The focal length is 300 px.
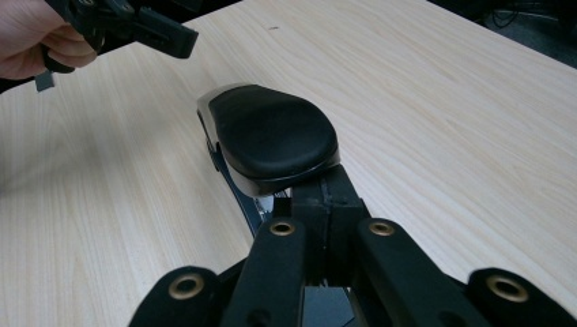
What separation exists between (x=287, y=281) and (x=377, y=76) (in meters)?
0.337

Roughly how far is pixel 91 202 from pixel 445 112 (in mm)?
364

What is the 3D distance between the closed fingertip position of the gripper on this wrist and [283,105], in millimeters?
38

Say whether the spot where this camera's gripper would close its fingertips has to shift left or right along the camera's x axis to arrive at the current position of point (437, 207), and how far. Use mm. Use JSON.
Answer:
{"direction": "right", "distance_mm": 116}

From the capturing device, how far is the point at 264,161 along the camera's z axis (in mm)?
98

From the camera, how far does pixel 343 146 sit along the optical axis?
29.4cm

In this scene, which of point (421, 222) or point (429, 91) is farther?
point (429, 91)

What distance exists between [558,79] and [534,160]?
0.130 metres

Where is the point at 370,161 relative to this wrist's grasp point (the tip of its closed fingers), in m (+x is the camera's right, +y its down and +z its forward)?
(0.069, -0.008, 0.167)

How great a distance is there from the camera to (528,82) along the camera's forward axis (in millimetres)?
324

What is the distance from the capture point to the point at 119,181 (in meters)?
0.291

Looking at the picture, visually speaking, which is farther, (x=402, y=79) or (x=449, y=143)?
(x=402, y=79)

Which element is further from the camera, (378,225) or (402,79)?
(402,79)

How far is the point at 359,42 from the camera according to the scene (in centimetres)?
39.4

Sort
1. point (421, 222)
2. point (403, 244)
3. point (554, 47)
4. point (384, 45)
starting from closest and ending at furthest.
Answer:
point (403, 244), point (421, 222), point (384, 45), point (554, 47)

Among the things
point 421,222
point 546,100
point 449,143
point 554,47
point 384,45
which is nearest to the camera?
point 421,222

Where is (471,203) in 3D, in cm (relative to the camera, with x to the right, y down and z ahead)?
(15.3, 3.4, 24.6)

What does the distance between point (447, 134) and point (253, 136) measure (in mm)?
246

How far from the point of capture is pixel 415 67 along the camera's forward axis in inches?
13.94

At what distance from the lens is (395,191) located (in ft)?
0.850

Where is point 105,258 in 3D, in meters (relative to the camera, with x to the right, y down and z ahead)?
(-0.153, 0.079, 0.246)

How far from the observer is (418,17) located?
420mm

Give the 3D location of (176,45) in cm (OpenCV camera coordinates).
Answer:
(-8.0, -8.4, 21.1)

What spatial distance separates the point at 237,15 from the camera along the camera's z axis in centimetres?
46.4

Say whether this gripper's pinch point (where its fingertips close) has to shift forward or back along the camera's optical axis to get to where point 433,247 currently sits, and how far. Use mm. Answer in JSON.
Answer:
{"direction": "forward", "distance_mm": 115}

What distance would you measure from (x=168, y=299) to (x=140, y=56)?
44.8cm

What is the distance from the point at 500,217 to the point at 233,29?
1.332 ft
